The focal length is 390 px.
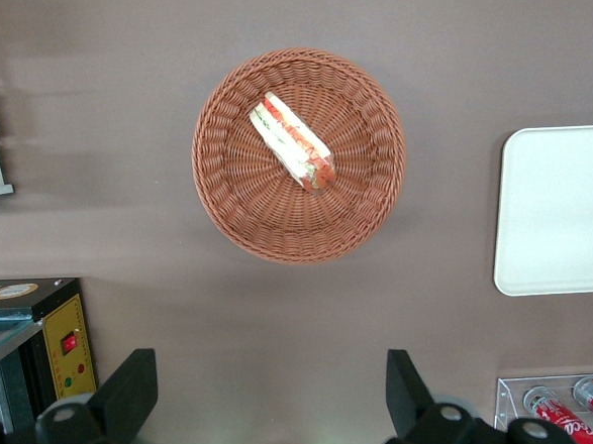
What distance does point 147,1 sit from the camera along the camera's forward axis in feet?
1.803

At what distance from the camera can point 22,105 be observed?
581 millimetres

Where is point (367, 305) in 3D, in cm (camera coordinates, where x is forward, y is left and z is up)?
(64.3, -11.7, -13.8)

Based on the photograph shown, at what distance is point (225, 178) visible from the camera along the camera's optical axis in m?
0.585

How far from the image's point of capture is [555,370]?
0.665 metres

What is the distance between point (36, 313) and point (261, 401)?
38.0cm

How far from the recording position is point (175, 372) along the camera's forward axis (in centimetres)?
67.4

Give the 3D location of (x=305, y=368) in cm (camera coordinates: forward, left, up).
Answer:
(66.9, -1.6, -25.4)

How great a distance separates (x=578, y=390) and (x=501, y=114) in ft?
1.596

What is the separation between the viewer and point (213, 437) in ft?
2.302

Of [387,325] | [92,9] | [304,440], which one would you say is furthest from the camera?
[304,440]

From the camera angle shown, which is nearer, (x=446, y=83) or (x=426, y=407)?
(x=426, y=407)

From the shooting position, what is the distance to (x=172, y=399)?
68.5cm

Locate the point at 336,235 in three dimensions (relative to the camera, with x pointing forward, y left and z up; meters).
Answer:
(0.584, -0.060, -0.021)

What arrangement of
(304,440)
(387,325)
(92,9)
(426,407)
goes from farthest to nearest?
(304,440), (387,325), (92,9), (426,407)

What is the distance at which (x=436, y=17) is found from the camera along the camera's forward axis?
548 millimetres

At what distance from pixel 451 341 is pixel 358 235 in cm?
26.8

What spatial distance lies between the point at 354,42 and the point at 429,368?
1.778 feet

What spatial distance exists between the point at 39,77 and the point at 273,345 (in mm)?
540

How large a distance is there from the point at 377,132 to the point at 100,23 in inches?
16.42

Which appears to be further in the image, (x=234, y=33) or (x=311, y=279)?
(x=311, y=279)

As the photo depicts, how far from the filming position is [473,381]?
0.672 metres

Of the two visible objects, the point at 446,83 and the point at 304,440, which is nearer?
the point at 446,83
